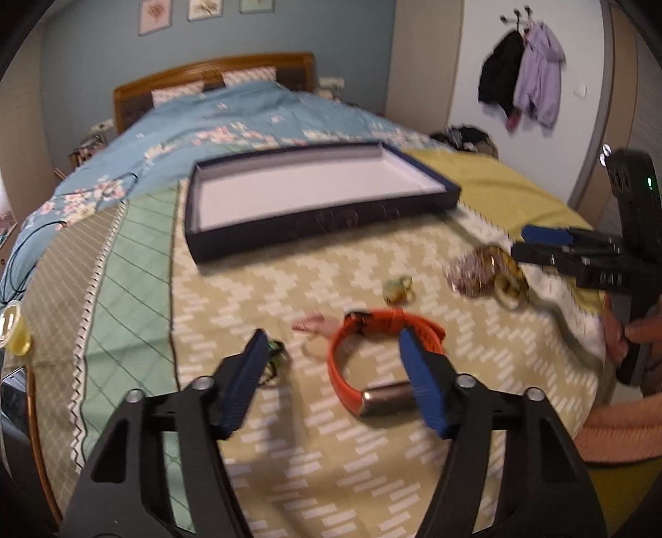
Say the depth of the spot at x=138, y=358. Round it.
Roughly 0.12m.
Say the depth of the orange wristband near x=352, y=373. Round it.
Roughly 0.13m.
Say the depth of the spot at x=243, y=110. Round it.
Roughly 1.24m.
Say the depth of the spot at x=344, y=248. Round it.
Roughly 0.21m.
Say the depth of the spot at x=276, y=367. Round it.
Roughly 0.13m.
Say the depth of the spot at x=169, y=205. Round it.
Roughly 0.26m.
